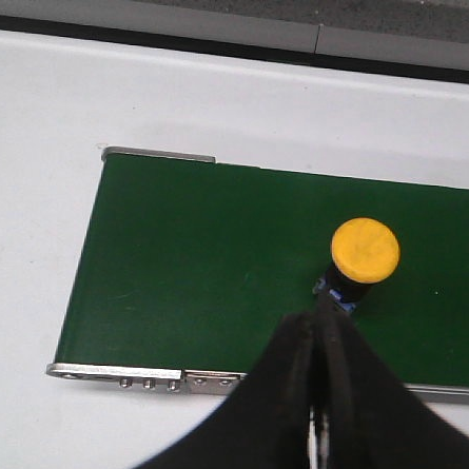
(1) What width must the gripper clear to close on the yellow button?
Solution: The estimated width of the yellow button is 3.8cm.
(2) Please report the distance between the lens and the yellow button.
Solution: The estimated depth of the yellow button from the camera is 28.6cm.
